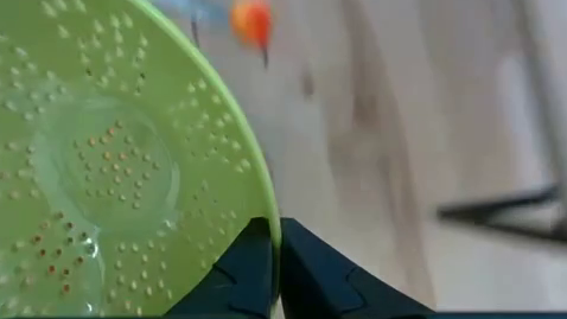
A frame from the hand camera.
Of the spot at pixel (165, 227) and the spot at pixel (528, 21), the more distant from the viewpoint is the spot at pixel (528, 21).
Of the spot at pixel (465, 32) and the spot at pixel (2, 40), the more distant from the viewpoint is the spot at pixel (465, 32).
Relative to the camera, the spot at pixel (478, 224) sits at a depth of 295 mm.
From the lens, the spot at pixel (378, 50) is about 310 mm away.
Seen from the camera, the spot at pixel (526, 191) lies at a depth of 296 mm.
